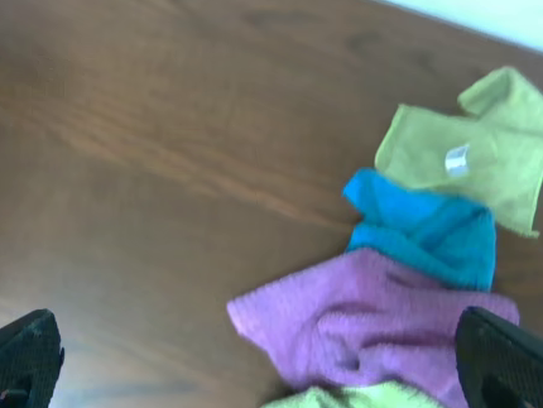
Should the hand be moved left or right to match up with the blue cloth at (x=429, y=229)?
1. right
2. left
1
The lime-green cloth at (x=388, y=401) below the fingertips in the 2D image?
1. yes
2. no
1
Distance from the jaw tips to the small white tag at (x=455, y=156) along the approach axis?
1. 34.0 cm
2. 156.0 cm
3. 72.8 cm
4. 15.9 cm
1
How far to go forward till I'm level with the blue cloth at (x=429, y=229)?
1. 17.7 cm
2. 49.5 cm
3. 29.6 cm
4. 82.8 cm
3
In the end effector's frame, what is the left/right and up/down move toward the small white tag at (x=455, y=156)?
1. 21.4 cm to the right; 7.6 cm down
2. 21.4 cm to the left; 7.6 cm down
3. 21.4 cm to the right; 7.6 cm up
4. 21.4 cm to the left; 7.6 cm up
1
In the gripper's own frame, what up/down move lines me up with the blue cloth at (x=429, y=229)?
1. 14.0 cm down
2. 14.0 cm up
1
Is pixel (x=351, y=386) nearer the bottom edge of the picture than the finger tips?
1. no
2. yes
2
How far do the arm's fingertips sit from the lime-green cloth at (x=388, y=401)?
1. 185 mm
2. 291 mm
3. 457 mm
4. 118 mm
2
